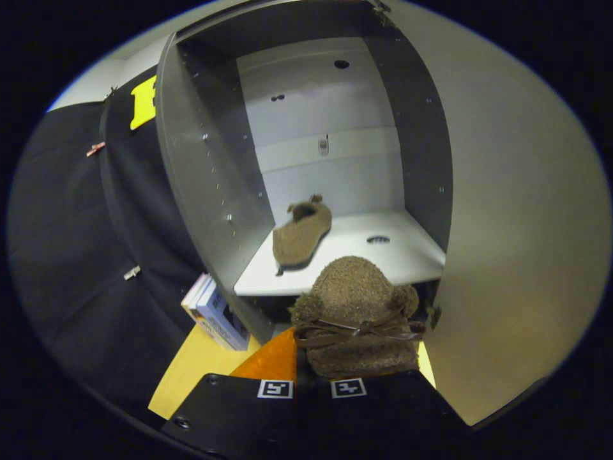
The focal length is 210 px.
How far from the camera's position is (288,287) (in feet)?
0.996

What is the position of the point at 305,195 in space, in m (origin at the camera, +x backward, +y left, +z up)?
(-0.523, 0.003, 0.101)

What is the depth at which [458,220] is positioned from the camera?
194mm

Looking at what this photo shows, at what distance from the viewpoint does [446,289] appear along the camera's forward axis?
0.235 metres

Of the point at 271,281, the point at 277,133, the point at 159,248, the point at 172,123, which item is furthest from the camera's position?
the point at 159,248

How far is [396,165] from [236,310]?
0.484 meters

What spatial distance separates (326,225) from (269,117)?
13.05 inches

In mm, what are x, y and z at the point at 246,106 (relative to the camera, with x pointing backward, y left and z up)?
(-422, 153, 356)

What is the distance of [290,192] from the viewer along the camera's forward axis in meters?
0.525

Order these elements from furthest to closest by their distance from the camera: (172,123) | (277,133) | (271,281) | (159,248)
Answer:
(159,248)
(277,133)
(271,281)
(172,123)

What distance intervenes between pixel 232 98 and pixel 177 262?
716 mm

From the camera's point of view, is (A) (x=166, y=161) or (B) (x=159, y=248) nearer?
(A) (x=166, y=161)

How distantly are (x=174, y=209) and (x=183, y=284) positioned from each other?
38.0 centimetres

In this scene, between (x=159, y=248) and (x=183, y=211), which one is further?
(x=159, y=248)

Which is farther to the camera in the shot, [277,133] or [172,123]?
[277,133]

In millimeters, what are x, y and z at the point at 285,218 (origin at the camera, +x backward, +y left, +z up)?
(-561, 58, 37)

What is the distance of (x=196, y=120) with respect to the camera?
0.245 m

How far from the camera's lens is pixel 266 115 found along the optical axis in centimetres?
43.1

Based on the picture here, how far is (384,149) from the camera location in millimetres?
432

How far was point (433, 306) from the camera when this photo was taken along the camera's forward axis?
0.894ft

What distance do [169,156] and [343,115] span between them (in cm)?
38.2

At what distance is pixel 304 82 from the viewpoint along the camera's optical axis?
1.241 feet

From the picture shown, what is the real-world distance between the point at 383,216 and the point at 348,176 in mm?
139
